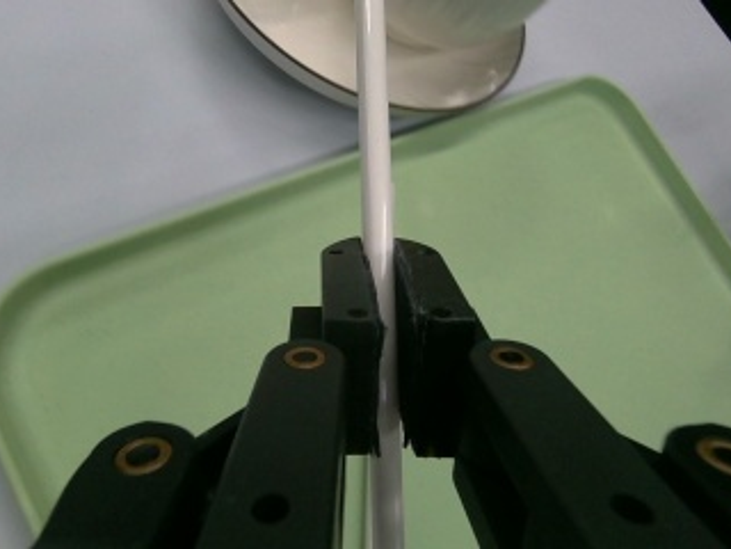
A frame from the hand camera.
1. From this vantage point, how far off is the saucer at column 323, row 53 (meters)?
The saucer at column 323, row 53 is at a depth of 0.240 meters.
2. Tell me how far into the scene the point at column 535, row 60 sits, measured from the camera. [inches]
From the lens, the point at column 535, row 60 is about 12.8 inches away.
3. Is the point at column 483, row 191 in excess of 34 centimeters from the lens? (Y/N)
N
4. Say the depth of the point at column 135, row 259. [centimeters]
The range from the camera to the point at column 135, row 259 is 17.3 centimeters.
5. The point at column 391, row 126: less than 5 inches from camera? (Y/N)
N
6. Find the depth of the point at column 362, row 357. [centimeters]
The depth of the point at column 362, row 357 is 7.8 centimeters.
